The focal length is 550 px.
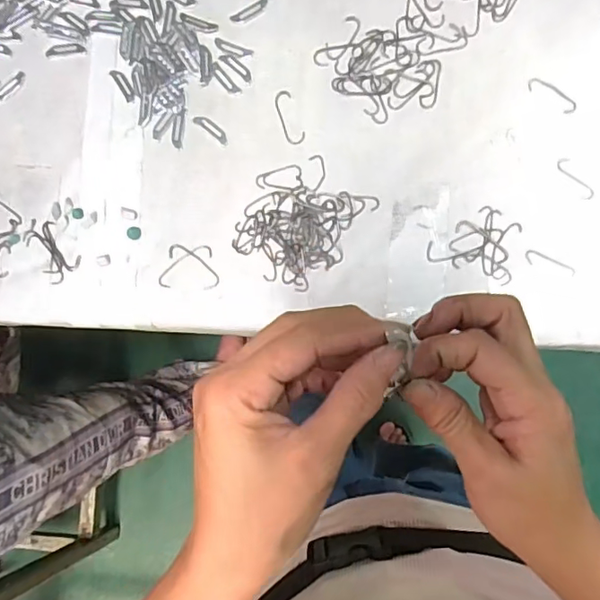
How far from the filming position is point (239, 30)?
19.16 inches

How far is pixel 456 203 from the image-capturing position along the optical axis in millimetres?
452

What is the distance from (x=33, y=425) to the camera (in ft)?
2.168

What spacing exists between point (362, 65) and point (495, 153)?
5.31 inches

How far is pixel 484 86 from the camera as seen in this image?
467 mm

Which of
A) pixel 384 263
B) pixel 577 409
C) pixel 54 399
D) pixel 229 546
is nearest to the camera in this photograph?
pixel 229 546

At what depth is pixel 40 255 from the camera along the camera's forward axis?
475 millimetres

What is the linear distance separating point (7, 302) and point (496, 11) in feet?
1.597

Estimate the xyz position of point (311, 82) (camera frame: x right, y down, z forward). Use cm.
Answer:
(1.0, -18.7, 47.7)

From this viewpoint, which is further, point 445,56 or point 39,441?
point 39,441

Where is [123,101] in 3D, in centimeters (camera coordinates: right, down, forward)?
(-15.5, -17.4, 48.7)

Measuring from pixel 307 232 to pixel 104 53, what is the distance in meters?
0.246

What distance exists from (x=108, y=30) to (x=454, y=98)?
1.019 ft

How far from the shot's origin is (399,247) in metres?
0.454

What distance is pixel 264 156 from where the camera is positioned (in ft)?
1.556

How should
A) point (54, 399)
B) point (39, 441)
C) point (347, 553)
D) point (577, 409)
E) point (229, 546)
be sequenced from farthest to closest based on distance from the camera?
point (577, 409) > point (54, 399) > point (39, 441) > point (347, 553) > point (229, 546)

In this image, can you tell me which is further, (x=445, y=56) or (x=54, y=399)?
(x=54, y=399)

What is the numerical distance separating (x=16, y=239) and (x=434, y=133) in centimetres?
37.0

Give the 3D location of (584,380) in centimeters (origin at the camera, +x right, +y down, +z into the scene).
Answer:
(59.0, 16.8, 114.1)

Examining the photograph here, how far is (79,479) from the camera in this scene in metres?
0.703

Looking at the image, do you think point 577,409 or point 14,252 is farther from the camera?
point 577,409

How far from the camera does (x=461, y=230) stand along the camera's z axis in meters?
0.450

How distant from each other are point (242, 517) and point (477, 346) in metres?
0.123
